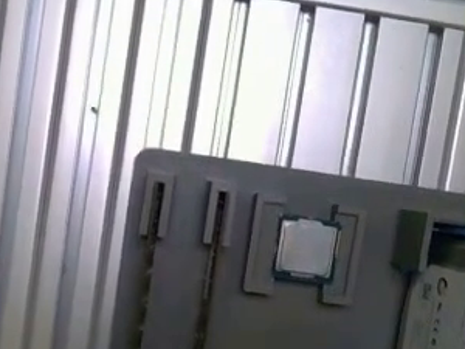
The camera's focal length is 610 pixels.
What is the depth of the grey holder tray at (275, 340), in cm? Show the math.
Actual size ≈ 16.8 cm
Edges: (117, 305), (393, 346)
Apparent size = sqrt((393 - 117)^2 + (346 - 305)^2) = 279 px
Distance from the camera = focal length * actual size / apparent size = 610 * 16.8 / 279 = 36.7 cm
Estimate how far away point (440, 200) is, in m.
0.365
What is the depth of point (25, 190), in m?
0.366
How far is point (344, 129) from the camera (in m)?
0.366
